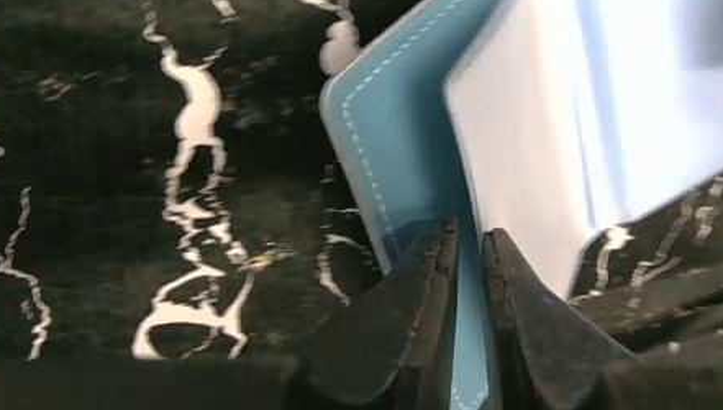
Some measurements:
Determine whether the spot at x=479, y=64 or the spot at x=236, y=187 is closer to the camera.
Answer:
the spot at x=479, y=64
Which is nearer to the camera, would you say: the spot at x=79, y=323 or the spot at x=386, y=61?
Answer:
the spot at x=386, y=61
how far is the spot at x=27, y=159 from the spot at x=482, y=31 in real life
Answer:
~97 mm
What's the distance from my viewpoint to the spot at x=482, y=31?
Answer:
~145 mm
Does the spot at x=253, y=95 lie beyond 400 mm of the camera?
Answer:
no
